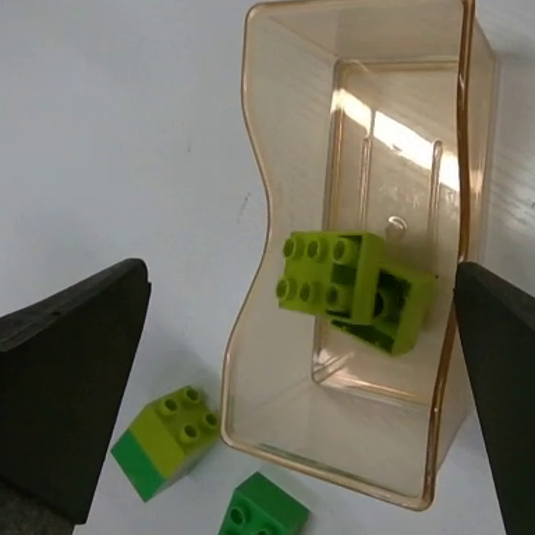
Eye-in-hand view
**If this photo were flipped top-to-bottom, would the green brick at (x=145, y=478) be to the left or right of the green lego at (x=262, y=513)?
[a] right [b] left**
[b]

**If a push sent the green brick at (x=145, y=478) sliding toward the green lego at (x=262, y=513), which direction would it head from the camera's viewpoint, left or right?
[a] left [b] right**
[b]

